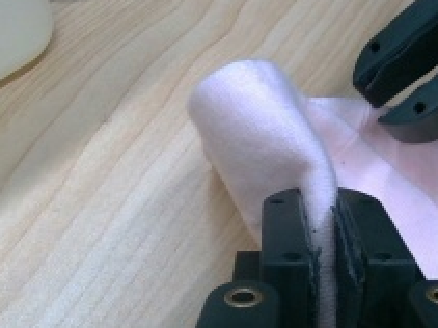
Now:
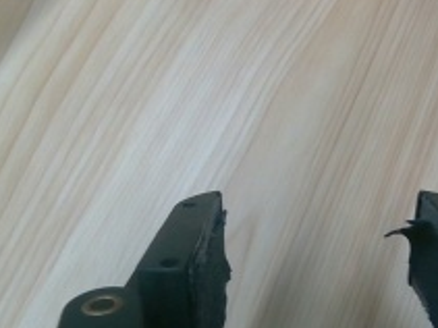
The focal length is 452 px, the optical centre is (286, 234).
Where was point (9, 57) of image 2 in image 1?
out of view
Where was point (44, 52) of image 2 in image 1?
out of view
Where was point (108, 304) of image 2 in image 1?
on the gripper
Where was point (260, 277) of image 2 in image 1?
out of view
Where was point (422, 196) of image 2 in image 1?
on the gripper
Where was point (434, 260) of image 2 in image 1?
on the gripper
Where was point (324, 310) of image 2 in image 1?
out of view
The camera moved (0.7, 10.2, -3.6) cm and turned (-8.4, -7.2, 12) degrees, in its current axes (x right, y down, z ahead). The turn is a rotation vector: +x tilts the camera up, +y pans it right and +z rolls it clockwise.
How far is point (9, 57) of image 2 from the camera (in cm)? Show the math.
Match in image 1: out of view, so can't triangulate
Depth by eye ≈ 16.5 cm
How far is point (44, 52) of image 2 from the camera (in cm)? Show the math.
Match in image 1: out of view, so can't triangulate
Depth by eye ≈ 16.5 cm
